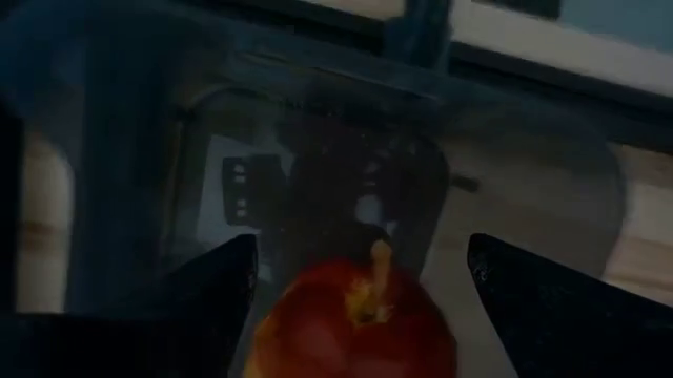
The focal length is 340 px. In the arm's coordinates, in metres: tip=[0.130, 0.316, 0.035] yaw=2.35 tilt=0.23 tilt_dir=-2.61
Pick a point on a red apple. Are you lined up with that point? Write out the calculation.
Red apple: at (352, 320)
Where the gripper would land: (355, 220)
Offset right in the image ≈ -0.007 m
Offset up in the image ≈ -0.016 m
Image right, in the arm's axes = (cos(yaw), sin(yaw)) = (cos(2.35), sin(2.35)) = (-0.703, 0.711)
Image up, in the arm's axes = (-sin(yaw), cos(yaw)) = (-0.711, -0.703)
Move = offset right · image right + offset up · image up = -0.007 · (-0.703, 0.711) + (-0.016) · (-0.711, -0.703) = (0.016, 0.006) m
Goal = tip + move = (0.130, 0.316) + (0.016, 0.006) = (0.146, 0.322) m
Length of the move = √(0.016² + 0.006²) = 0.017 m
Lined up (within 0.02 m)? 0.017 < 0.02, so yes
